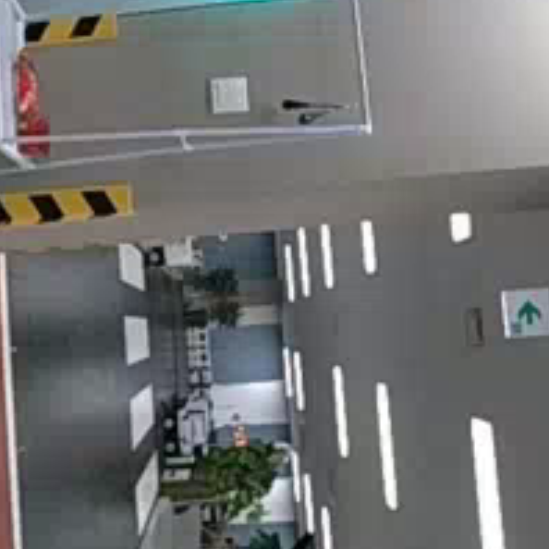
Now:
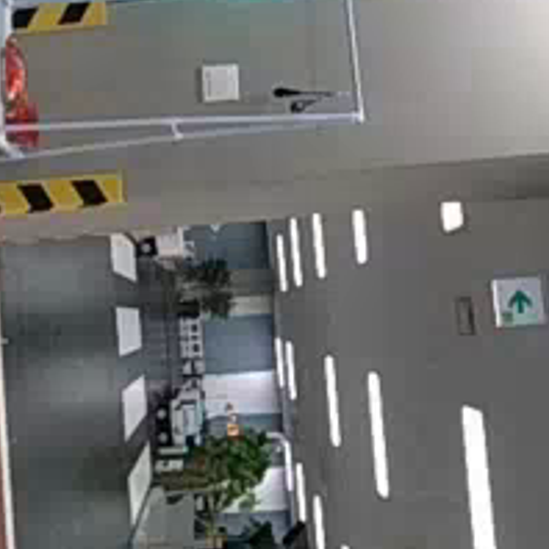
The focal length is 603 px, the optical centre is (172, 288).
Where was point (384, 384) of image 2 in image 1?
[392, 394]
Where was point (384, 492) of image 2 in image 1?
[392, 503]
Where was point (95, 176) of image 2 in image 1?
[106, 186]
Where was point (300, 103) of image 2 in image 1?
[309, 116]
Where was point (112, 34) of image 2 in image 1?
[122, 47]
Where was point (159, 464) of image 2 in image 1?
[166, 474]
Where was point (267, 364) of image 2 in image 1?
[275, 374]
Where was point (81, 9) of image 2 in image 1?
[92, 23]
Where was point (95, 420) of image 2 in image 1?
[104, 429]
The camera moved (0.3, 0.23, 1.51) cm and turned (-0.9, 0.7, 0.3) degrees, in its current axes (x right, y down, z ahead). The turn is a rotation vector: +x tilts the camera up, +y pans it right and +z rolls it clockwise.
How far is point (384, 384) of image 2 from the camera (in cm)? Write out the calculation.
Match in image 1: (392, 394)
Lens distortion: small
Without the rotation = (392, 394) rotated by (0.9, -0.7, -0.3) degrees = (384, 383)
Shift in y = 383 - 384 = -1 px, too small to triangulate
Depth ≈ 587.1 cm
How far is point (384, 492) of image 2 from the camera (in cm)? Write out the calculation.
Match in image 1: (392, 503)
Lens distortion: small
Without the rotation = (392, 503) rotated by (0.9, -0.7, -0.3) degrees = (384, 490)
Shift in y = 490 - 492 = -2 px, too small to triangulate
Depth ≈ 615.4 cm
